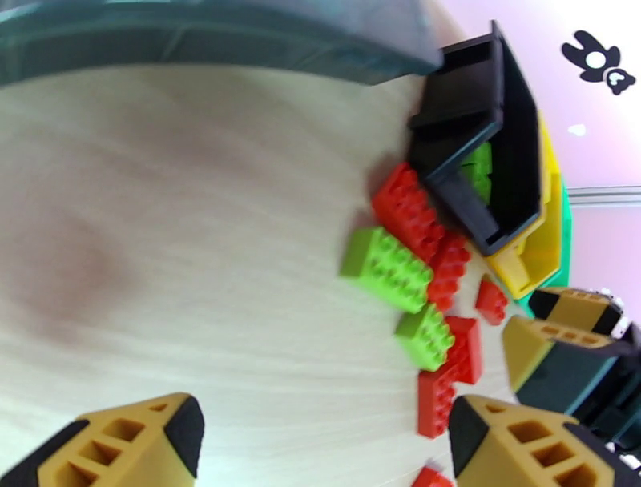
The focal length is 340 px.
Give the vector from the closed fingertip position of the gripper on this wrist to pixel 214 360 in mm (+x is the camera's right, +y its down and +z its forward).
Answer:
(-53, 4, 56)

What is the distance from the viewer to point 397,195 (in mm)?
202

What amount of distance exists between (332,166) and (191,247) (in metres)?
0.095

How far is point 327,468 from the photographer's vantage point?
7.55 inches

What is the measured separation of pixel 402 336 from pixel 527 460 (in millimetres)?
175

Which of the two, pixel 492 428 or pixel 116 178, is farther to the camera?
pixel 116 178

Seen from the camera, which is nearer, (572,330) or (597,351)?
(597,351)

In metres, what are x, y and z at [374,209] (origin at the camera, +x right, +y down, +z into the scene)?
(0.033, -0.026, 0.213)

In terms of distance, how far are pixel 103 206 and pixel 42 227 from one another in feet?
0.098

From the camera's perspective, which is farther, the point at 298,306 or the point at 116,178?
the point at 298,306

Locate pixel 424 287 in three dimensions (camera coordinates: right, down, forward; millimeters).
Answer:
(70, 26, 223)

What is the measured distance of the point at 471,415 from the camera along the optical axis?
7.8 cm

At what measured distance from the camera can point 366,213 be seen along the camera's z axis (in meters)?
0.211

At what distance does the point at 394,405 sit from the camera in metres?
0.236

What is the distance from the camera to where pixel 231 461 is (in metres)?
0.148

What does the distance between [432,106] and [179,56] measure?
0.193 m

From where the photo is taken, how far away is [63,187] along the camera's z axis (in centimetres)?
10.1

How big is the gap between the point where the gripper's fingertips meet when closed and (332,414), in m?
0.118

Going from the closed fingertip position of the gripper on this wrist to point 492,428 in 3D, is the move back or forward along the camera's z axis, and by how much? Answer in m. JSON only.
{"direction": "back", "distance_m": 0.023}

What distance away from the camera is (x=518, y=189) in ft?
0.862

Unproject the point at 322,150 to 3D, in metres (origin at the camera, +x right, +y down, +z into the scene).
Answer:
(0.000, -0.057, 0.188)

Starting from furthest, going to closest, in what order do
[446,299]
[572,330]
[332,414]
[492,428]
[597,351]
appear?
[446,299] > [332,414] > [572,330] > [597,351] > [492,428]

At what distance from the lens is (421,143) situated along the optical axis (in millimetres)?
230

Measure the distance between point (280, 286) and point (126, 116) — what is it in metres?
0.112

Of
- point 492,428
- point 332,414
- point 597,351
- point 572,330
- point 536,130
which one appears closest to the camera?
point 492,428

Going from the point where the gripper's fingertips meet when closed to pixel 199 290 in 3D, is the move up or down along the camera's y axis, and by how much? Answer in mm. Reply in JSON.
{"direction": "up", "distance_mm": 30}
